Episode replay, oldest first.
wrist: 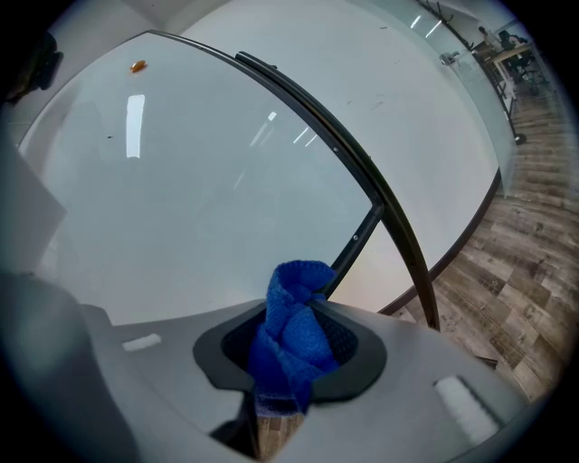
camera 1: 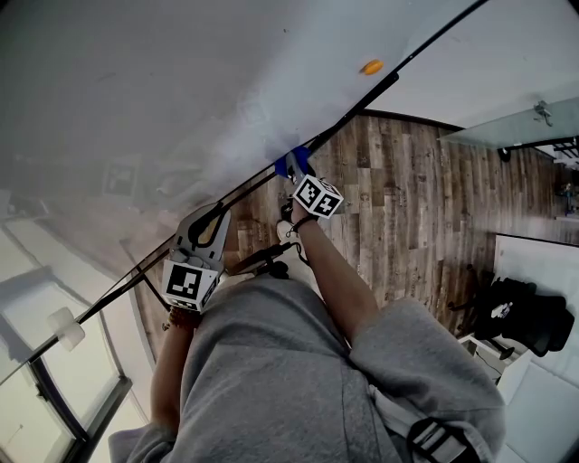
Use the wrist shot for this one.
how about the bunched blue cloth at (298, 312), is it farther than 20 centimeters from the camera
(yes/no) no
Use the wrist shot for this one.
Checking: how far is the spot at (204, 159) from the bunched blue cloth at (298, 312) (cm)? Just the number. 14.5
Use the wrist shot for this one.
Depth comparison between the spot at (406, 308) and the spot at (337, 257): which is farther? spot at (406, 308)
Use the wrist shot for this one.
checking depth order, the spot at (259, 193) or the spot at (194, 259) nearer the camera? spot at (194, 259)
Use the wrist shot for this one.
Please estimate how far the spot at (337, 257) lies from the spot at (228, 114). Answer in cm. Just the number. 18.9
